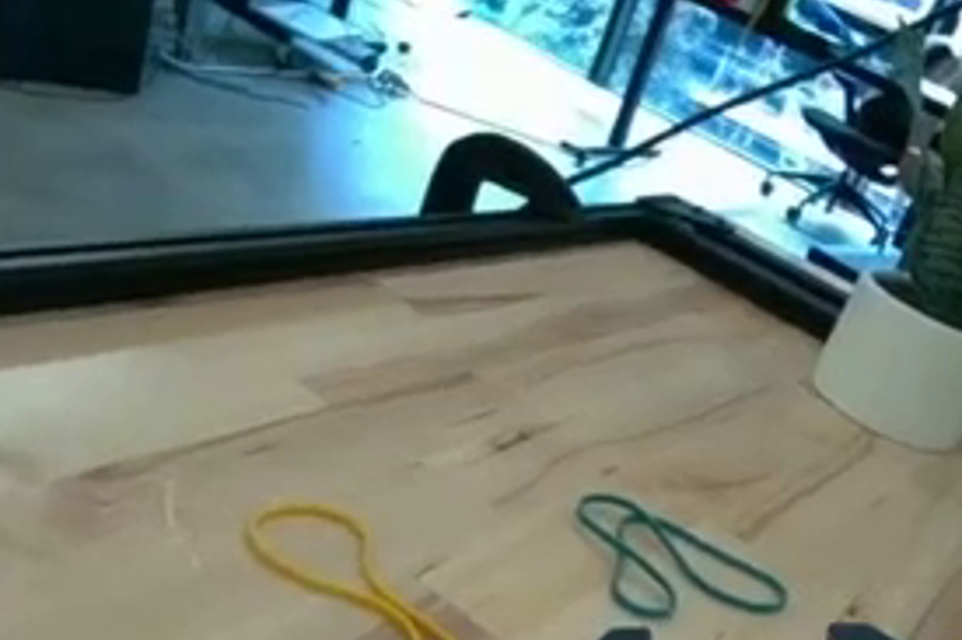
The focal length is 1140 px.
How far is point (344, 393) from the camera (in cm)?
46.2
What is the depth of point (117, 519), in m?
0.340
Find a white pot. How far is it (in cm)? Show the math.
Location: (907, 368)
Opposite edges: (883, 431), (927, 320)
Size in pixels = √((927 − 883)² + (431 − 320)²) = 119 px
True size ≈ 6.8 cm
Depth = focal length × true size ÷ size in pixels = 1140 × 6.8 ÷ 119 = 65.1 cm
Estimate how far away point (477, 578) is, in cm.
38.5
